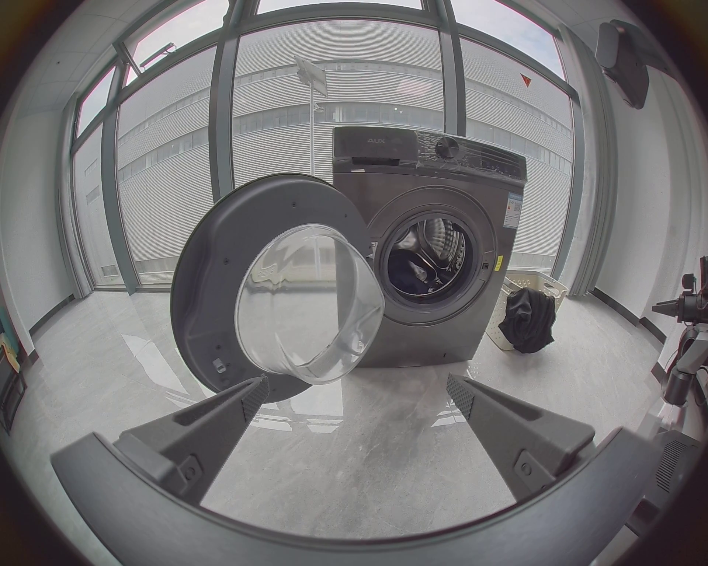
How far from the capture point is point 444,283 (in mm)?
705

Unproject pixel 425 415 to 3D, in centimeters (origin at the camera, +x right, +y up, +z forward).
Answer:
(25.1, -46.9, 56.8)

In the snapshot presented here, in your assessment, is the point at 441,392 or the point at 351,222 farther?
the point at 441,392

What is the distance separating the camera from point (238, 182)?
112.4 centimetres

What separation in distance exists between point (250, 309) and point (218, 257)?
9.0 centimetres

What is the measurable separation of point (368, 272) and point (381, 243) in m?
0.18

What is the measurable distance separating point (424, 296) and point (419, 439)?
19.63 inches

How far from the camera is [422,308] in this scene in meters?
0.64

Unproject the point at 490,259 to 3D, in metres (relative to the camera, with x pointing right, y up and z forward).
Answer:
(0.453, 0.077, 0.553)

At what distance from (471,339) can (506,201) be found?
53.9 centimetres

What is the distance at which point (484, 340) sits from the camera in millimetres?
888

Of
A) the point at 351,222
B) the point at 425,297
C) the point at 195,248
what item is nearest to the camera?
the point at 195,248

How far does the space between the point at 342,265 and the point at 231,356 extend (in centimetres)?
26.0

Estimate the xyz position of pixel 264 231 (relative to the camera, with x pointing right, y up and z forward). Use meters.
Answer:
(-0.125, 0.072, 0.250)

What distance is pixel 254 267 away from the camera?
0.25 m

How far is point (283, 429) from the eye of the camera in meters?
0.52

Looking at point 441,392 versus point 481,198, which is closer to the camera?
point 481,198

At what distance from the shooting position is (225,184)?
3.376ft

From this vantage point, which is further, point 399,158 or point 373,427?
point 373,427

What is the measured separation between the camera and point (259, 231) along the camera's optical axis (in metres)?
0.24

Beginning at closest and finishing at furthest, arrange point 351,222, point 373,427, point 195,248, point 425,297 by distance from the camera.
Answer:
point 195,248 < point 351,222 < point 373,427 < point 425,297

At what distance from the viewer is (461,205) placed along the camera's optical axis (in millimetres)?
484

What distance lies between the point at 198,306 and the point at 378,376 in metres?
0.71
